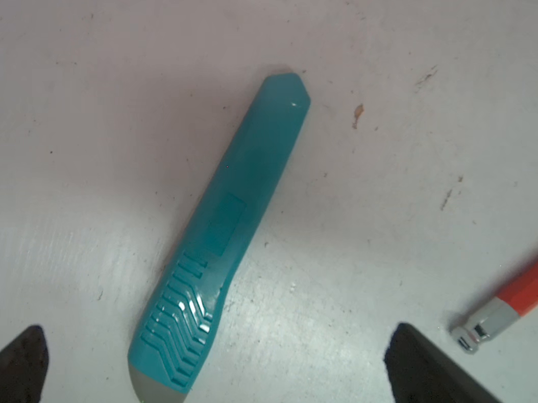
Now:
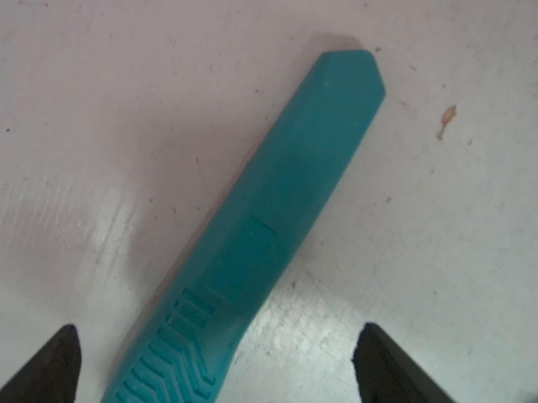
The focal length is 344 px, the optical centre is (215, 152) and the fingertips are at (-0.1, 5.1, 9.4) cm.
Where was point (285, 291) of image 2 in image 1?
[259, 250]
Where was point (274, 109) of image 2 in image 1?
[237, 119]
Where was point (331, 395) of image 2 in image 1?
[303, 329]
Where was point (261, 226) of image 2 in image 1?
[235, 199]
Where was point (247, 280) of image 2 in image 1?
[228, 241]
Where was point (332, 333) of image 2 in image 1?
[298, 279]
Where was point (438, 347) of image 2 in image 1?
[377, 282]
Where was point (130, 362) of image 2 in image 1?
[150, 309]
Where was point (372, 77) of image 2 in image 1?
[301, 91]
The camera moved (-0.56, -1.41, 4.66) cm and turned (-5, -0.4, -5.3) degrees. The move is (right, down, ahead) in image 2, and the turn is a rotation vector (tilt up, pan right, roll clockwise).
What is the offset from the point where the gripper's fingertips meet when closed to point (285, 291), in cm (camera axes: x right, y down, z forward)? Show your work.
In image 1: (259, 250)
Lens distortion: small
With the camera's turn undone = (259, 250) rotated by (5, 0.4, 5.3) degrees = (253, 222)
Parallax in y = 222 − 291 = -69 px
Pixels from centre = 222 − 152 = 70 px
Depth = (focal length × move down − pixels from centre × move ahead) / parallax = (344 × (-1.41) − 70 × 4.66) / (-69) = (-485.04 − 326.2) / (-69) = -811.24 / (-69) = 11.8 cm
Right of the camera ≈ 2.4 cm
Down from the camera ≈ 4.5 cm
Offset = (right, down, depth) − fingertips = (2.4, 4.5, 11.8) − (-0.1, 5.1, 9.4) = (2.5, -0.6, 2.4) cm
Between the fingers? no
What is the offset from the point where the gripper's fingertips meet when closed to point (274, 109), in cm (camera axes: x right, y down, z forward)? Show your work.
In image 1: (237, 119)
Lens distortion: small
With the camera's turn undone = (237, 119) rotated by (5, 0.4, 5.3) degrees = (244, 91)
Parallax in x = 244 − 274 = -30 px
Pixels from centre = 244 − 215 = 29 px
Depth = (focal length × move right − pixels from centre × move ahead) / parallax = (344 × (-0.56) − 29 × 4.66) / (-30) = (-192.64 − 135.14) / (-30) = -327.78 / (-30) = 10.9 cm
Right of the camera = (x − centre x) × depth / focal length = (274 − 215) × 10.9 / 344 = 1.9 cm
Down from the camera = (y − centre y) × depth / focal length = (109 − 152) × 10.9 / 344 = -1.4 cm
Offset = (right, down, depth) − fingertips = (1.9, -1.4, 10.9) − (-0.1, 5.1, 9.4) = (2.0, -6.5, 1.5) cm
Between the fingers? no
